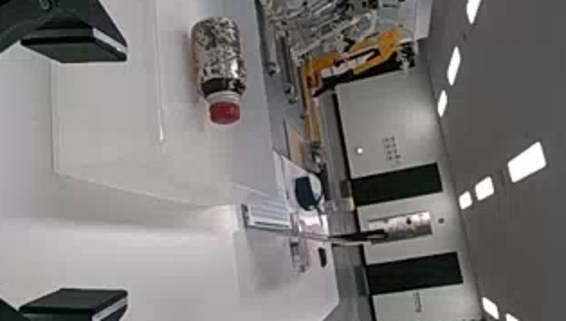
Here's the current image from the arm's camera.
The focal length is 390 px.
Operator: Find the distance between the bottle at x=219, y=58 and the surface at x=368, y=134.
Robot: In the real scene, the bottle at x=219, y=58 and the surface at x=368, y=134 are separated by 668 centimeters, point to point.
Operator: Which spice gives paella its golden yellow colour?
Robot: Saffron
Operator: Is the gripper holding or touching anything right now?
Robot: No, nothing
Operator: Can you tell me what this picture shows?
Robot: A sideways view from a robot gripper shows a red-capped bottle on a white surface, with a cluttered room, yellow-orange equipment and bright ceiling lights in the background.
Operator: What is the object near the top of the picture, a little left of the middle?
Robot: It is a bottle with a red cap and dark, patchy contents or wrapping.
